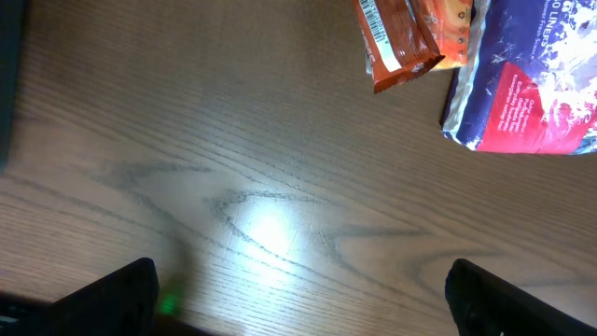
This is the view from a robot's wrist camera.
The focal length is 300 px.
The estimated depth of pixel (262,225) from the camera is 29.5 cm.
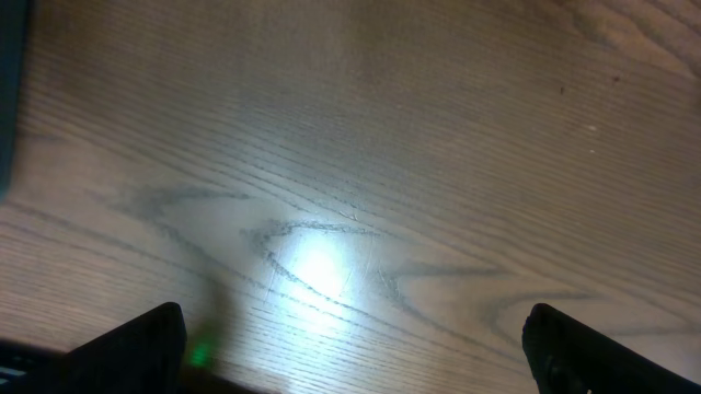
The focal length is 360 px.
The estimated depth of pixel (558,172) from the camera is 27.1 cm.
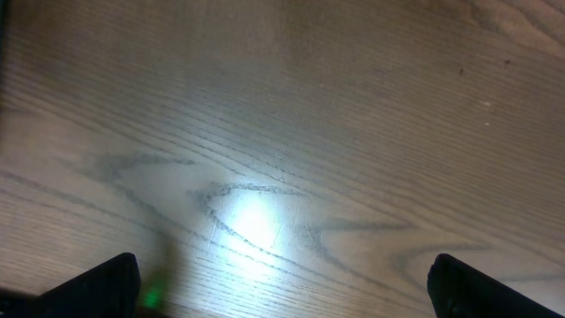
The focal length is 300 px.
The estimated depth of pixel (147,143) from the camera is 26.7 cm.
